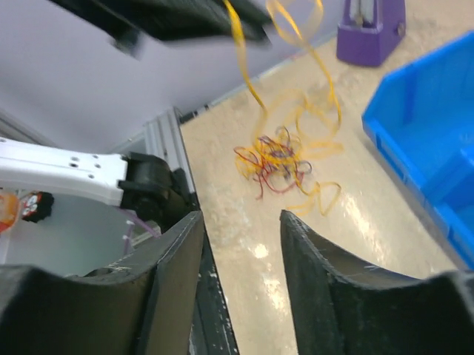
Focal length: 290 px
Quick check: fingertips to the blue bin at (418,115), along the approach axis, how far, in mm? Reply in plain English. Moving straight along its axis, the tool tip reaches the level of the blue bin at (418,115) after 277mm.
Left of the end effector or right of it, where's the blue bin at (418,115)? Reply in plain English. With the gripper as reference, the blue bin at (418,115) sits to the right.
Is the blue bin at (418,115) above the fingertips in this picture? Yes.
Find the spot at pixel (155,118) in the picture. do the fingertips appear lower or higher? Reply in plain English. In the picture, the fingertips appear lower than the spot at pixel (155,118).
